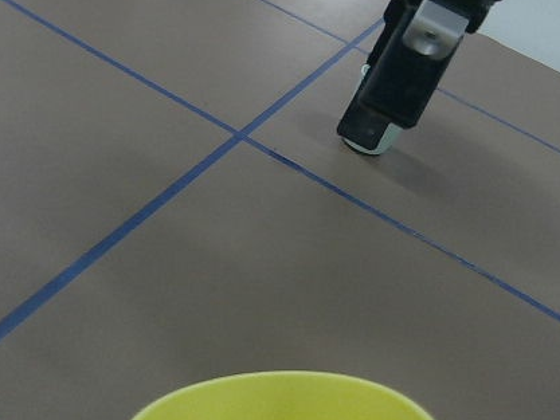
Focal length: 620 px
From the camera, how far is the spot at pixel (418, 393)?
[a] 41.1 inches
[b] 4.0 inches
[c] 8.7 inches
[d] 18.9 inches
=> [d]
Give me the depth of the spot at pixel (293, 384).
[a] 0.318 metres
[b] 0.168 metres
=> [b]
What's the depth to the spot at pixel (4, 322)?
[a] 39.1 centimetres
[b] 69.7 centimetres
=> [a]
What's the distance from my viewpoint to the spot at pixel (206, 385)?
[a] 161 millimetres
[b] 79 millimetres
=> [a]
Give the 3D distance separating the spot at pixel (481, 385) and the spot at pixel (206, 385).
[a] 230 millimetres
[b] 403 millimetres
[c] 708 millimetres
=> [b]
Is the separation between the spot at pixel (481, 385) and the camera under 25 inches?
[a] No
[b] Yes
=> [b]
